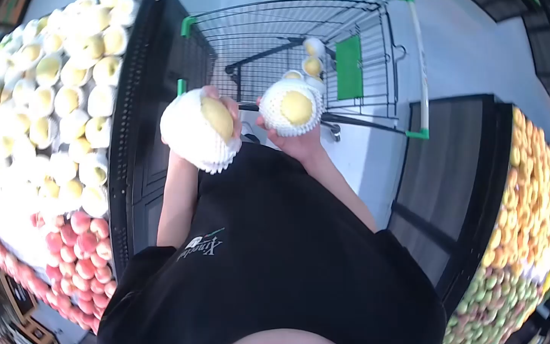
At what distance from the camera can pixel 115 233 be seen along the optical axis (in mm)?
628

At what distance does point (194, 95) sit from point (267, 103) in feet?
0.44

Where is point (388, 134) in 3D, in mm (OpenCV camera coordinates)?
(867, -288, 1616)

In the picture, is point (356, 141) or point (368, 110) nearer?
point (368, 110)

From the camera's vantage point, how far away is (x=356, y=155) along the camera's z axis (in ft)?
5.39

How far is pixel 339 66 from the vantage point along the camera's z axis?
0.94 metres

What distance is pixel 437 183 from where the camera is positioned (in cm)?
122.4

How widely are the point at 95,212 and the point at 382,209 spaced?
1853 millimetres

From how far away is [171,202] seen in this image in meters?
0.39

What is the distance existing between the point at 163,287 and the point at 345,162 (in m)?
1.56

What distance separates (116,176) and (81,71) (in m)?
0.37

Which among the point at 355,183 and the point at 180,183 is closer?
the point at 180,183

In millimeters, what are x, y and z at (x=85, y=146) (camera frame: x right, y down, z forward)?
(-566, -90, 534)

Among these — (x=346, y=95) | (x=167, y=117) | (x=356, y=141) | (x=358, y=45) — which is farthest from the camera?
(x=356, y=141)

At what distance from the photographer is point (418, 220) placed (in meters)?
1.36

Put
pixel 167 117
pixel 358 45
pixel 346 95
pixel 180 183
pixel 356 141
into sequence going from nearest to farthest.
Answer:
pixel 167 117 < pixel 180 183 < pixel 358 45 < pixel 346 95 < pixel 356 141

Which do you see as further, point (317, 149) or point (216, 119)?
point (317, 149)

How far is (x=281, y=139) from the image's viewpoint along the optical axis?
457mm

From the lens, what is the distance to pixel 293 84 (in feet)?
1.24

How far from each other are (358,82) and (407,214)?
1.10 m

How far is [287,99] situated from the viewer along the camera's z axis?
1.208 ft

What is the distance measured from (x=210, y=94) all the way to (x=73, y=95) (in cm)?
58.5

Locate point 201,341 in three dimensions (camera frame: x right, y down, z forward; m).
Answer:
(-0.059, 0.147, 0.156)
